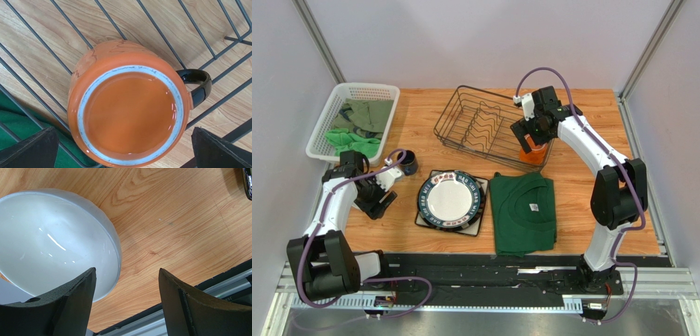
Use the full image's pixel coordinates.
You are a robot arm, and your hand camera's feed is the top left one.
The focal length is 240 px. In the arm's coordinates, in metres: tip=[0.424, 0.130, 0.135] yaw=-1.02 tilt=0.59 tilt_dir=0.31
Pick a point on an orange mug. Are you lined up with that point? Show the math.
Orange mug: at (131, 111)
Spot straight below the gripper: (123, 128)
Gap right in the picture: about 0.006 m
Gap up in the picture: about 0.012 m
Picture right, in the arm's axes = (cos(yaw), sin(yaw)) = (cos(-1.02), sin(-1.02)) = (0.523, -0.852)
Picture up, in the arm's axes = (-sin(yaw), cos(yaw)) = (0.852, 0.523)
Move = gap right * picture right + gap up * picture up = 0.006 * (0.523, -0.852) + 0.012 * (0.852, 0.523) = (0.013, 0.001) m
New position = tip + move = (0.424, 0.130) + (0.013, 0.001) = (0.437, 0.131) m
Length of the move = sqrt(0.013^2 + 0.001^2) = 0.013 m
Lined up (within 0.02 m)? 0.013 < 0.02, so yes
